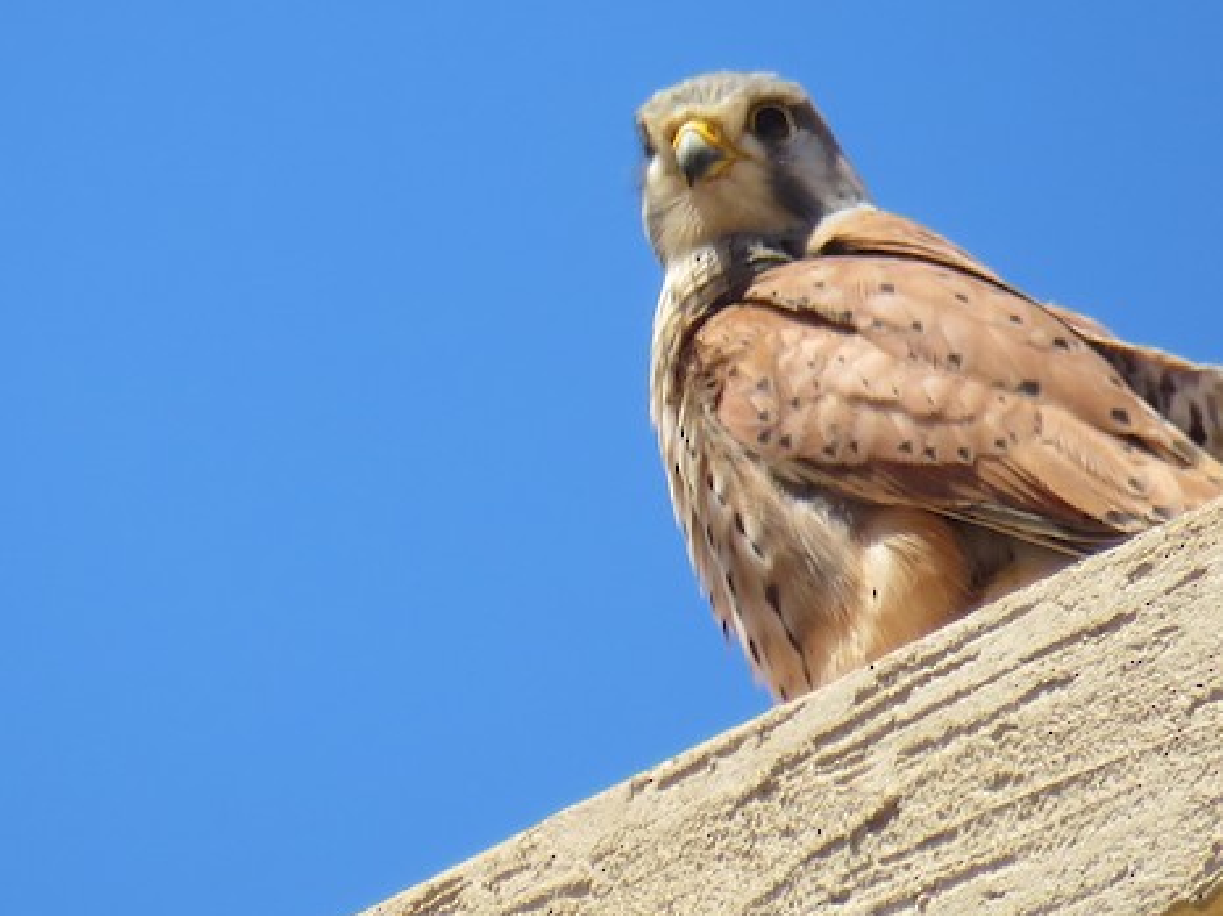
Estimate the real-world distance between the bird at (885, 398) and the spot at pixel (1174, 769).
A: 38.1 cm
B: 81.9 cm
A: 38.1 cm

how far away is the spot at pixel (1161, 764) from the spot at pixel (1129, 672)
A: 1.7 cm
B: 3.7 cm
A: 1.7 cm

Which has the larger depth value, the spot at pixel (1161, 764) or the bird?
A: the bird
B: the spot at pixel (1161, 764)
A: the bird

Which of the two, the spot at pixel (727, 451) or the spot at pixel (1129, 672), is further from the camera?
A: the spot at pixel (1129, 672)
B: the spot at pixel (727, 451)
B: the spot at pixel (727, 451)

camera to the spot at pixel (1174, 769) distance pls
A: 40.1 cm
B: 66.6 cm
B: 66.6 cm

